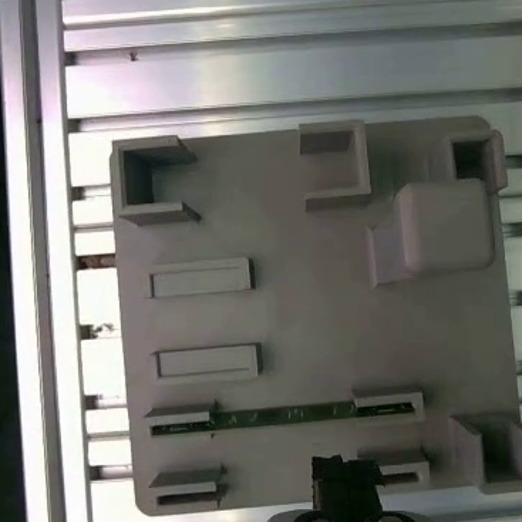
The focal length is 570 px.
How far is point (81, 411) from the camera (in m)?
0.318
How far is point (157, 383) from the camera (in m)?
0.300
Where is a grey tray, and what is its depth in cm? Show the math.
Location: (283, 248)
Opposite edges: (122, 329), (509, 300)
Size in the image = √((509 − 122)² + (329 − 300)²) = 388 px
True size ≈ 21.7 cm
Distance = focal length × true size ÷ size in the image = 570 × 21.7 ÷ 388 = 31.9 cm
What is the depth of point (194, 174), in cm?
31.7
